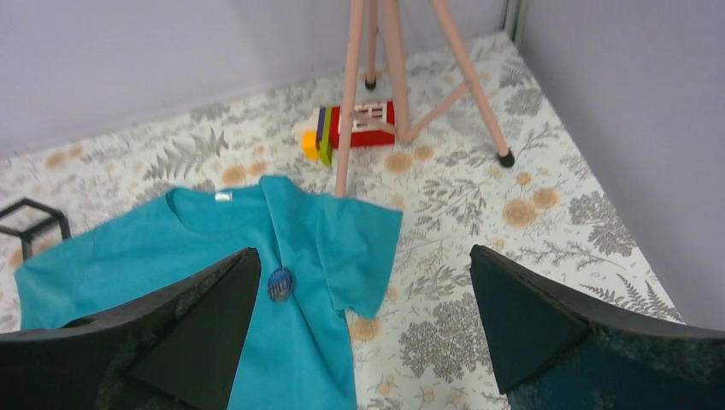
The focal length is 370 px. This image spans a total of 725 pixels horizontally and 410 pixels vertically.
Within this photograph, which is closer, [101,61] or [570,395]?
[570,395]

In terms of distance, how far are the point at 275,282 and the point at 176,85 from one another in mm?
438

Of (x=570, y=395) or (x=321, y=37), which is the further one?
(x=321, y=37)

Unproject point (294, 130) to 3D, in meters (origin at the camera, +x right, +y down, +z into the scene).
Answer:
(-0.111, -0.123, 0.575)

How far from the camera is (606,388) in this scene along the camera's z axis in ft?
0.213

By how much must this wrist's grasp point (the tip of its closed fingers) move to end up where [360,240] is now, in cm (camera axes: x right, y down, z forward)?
(-0.7, 2.2, 33.1)

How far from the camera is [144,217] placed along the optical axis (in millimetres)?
565

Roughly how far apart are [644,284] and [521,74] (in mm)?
361

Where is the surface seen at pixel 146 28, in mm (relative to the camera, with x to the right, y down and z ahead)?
(-345, -285, 575)

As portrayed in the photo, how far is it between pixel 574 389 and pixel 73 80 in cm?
81.9

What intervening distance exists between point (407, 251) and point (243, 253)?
0.354 meters

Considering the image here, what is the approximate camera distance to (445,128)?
56.5cm

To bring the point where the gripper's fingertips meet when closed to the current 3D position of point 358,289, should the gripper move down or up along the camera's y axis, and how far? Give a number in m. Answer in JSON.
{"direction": "down", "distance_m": 0.079}

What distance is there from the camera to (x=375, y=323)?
17.03 inches

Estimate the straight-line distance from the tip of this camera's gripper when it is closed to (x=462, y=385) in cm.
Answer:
30.5

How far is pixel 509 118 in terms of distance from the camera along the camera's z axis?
55.4 centimetres

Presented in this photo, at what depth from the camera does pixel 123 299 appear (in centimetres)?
50.7

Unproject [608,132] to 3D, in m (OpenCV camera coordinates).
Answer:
(0.312, -0.099, 0.471)

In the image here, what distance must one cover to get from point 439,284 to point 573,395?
0.374 metres

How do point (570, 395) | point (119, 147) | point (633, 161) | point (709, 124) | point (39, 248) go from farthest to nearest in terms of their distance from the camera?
point (119, 147), point (39, 248), point (633, 161), point (709, 124), point (570, 395)

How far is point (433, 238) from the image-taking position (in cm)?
47.5

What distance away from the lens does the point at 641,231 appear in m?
0.444

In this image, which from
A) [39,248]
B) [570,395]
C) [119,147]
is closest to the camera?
[570,395]

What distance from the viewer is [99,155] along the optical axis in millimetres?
674

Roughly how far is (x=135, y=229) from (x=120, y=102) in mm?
277

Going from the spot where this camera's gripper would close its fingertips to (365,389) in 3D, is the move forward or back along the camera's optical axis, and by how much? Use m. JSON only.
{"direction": "forward", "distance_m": 0.249}

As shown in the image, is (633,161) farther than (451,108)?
No
